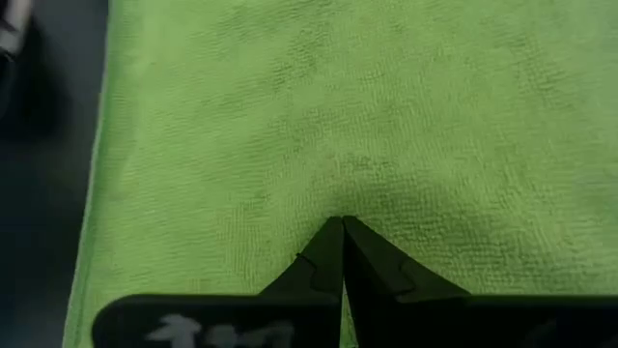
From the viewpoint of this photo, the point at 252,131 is 0.13 m away.
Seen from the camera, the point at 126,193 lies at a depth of 0.14 m.
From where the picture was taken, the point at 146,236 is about 0.13 m away.
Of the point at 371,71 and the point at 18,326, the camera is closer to the point at 371,71.
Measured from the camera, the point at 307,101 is 0.13 m away.
